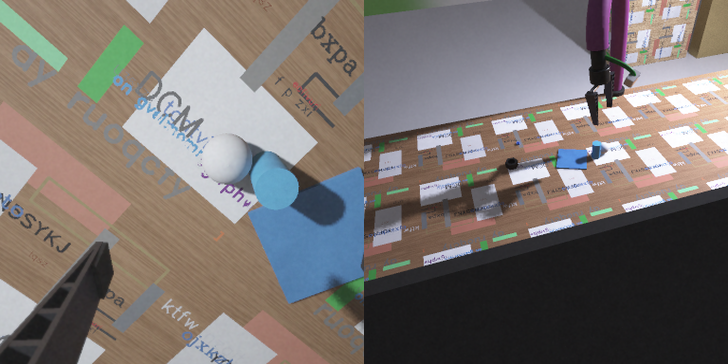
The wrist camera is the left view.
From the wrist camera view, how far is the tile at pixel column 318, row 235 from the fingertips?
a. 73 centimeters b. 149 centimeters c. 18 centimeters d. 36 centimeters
c. 18 centimeters
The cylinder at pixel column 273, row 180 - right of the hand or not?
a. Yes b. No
a. Yes
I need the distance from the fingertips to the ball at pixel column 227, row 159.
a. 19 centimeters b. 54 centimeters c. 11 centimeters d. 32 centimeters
c. 11 centimeters
